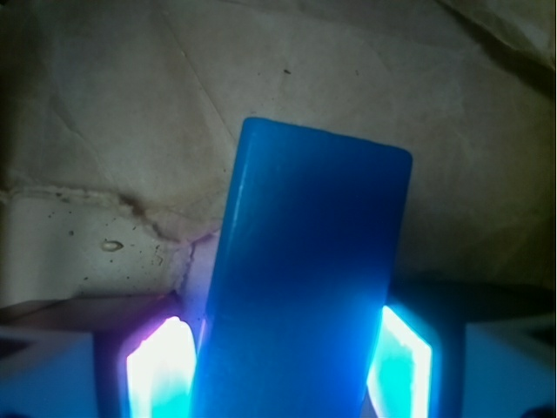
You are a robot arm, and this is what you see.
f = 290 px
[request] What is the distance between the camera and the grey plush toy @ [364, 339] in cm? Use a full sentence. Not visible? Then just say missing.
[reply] missing
